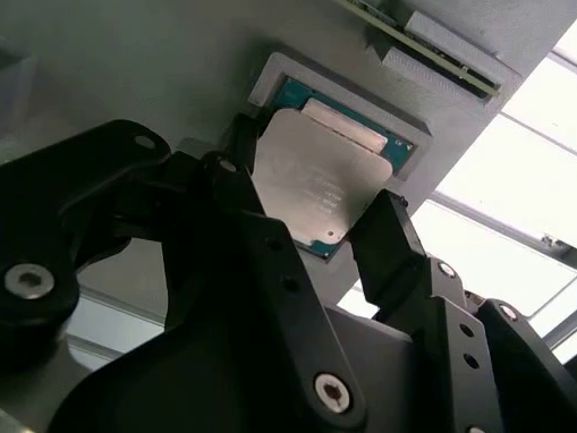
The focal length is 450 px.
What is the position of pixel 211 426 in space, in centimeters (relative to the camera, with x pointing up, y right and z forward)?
(-2.8, -1.0, 6.2)

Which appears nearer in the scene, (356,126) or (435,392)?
(435,392)

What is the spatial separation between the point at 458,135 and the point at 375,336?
8.8 cm

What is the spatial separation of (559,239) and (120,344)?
0.684 ft

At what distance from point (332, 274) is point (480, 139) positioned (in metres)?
0.08

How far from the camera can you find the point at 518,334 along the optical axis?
0.11 meters

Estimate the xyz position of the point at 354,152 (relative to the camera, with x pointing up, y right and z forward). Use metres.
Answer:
(0.020, 0.021, 0.143)

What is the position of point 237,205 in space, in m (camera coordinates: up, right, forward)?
(0.002, -0.011, 0.100)

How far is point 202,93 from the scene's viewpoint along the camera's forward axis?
0.481ft

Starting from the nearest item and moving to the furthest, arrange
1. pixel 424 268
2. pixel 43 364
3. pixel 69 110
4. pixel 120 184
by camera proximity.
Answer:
pixel 43 364 → pixel 120 184 → pixel 424 268 → pixel 69 110

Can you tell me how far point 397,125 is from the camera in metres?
0.14

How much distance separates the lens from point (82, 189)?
83 mm

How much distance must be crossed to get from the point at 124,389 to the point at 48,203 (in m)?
0.04

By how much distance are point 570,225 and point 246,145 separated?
0.443 feet

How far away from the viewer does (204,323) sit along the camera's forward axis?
3.02 inches

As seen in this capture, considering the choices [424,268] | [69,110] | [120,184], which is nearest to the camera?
[120,184]

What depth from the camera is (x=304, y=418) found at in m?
0.06

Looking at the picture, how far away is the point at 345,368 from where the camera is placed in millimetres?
70

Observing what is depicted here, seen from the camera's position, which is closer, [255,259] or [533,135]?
[255,259]

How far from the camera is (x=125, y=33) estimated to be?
13.7 centimetres

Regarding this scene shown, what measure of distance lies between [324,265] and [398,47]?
91 mm

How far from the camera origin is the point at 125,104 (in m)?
0.15
